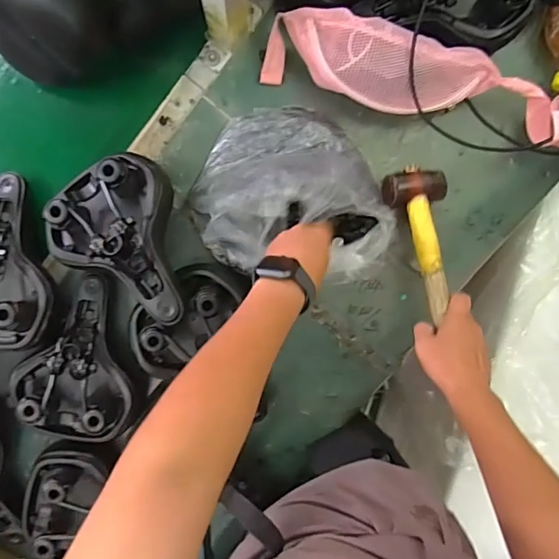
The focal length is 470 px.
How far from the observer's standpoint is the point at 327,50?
24.90 inches

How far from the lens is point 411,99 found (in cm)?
62.5

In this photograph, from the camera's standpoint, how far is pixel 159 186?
61.4cm

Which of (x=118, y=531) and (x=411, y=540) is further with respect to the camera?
(x=411, y=540)

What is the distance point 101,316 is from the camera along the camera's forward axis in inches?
26.69

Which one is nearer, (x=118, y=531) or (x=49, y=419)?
(x=118, y=531)

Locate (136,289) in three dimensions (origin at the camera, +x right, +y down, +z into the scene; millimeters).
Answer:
(-192, 13, 617)

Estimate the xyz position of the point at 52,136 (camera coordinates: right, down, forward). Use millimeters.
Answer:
(-357, -225, 718)

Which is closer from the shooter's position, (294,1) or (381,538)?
(381,538)

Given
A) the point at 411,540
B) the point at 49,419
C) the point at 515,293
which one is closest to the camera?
the point at 411,540

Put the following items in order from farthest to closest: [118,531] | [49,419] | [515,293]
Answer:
[515,293]
[49,419]
[118,531]

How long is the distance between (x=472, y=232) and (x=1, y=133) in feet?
2.423

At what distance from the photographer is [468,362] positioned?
590 mm

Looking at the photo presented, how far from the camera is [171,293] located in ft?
2.019

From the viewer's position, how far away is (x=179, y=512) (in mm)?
341

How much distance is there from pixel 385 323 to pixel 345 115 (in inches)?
12.88

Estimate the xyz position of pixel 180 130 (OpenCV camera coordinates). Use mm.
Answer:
(-148, -223, 695)

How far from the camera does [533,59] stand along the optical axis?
0.708 meters

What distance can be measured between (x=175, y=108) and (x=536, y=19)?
1.737 ft

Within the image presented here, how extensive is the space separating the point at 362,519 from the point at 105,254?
0.430 metres

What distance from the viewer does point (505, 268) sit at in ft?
3.175

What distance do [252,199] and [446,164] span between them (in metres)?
0.308

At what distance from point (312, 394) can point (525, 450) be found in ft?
1.040
